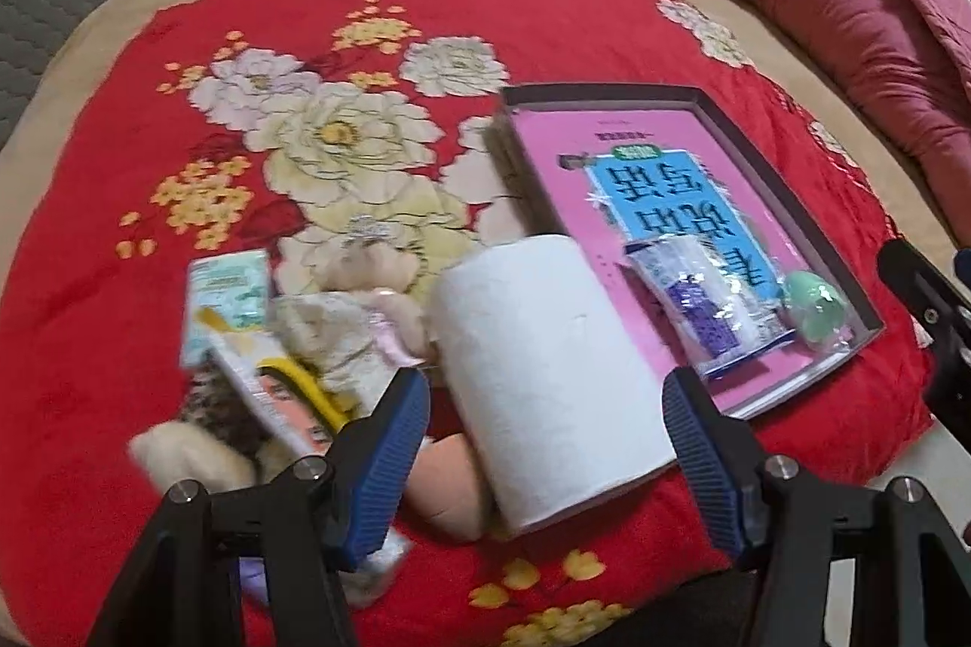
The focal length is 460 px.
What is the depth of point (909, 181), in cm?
52.1
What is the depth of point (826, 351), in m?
0.303
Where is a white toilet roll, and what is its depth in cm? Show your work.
Location: (555, 348)
Endpoints: (458, 411), (630, 340)
Span in the image = sqrt((630 - 458)**2 + (411 - 340)**2) = 186 px
Real span ~ 8.3 cm
Depth = focal length * real span / span in the image = 460 * 8.3 / 186 = 20.5 cm
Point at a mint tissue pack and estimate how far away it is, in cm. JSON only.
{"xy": [227, 303], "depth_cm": 21.1}
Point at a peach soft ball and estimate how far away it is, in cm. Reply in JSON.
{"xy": [445, 491], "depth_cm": 18.1}
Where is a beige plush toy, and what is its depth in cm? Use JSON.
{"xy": [359, 273], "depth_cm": 23.9}
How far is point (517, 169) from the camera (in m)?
0.341
